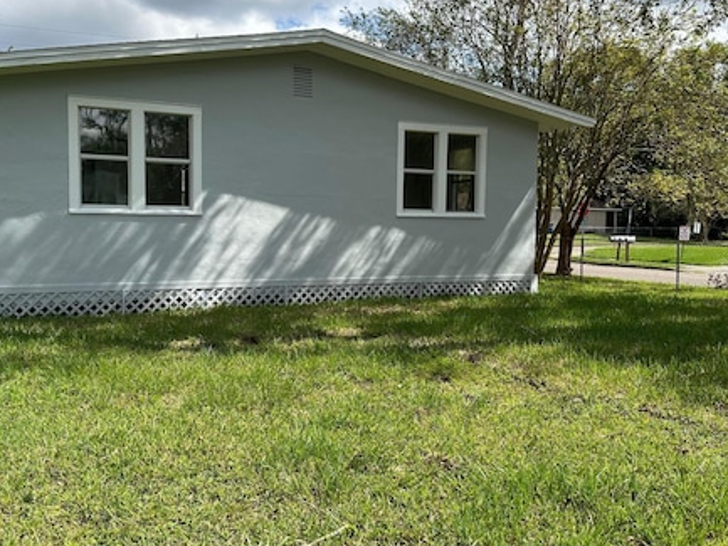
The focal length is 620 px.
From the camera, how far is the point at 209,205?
8.23 meters

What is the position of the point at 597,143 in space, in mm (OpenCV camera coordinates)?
(5133, -2868, 14070)

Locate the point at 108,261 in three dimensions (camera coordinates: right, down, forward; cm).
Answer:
(-326, -15, 776)

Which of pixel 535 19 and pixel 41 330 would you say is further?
pixel 535 19

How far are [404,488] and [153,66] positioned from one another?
656cm

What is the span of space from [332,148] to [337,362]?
14.2 ft

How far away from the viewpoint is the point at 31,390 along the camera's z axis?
4.40m

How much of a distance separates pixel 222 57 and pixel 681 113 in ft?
32.6

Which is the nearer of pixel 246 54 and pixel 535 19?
pixel 246 54

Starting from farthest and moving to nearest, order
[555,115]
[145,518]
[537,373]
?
[555,115], [537,373], [145,518]

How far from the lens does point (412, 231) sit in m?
9.70

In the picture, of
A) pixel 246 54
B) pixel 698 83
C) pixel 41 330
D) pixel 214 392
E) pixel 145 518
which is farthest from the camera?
pixel 698 83

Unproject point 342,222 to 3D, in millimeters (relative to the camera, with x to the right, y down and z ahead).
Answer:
(-336, -751, 9226)

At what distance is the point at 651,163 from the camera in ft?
51.1

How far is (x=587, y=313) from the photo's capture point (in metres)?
8.47

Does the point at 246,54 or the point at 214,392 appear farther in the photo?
the point at 246,54

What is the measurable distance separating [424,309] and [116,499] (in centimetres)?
606

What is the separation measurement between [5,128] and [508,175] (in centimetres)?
725

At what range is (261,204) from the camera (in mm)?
8597

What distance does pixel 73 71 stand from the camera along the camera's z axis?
7.29 m

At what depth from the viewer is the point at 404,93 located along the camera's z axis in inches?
369

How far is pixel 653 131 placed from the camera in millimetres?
13827

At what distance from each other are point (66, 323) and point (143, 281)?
1238mm
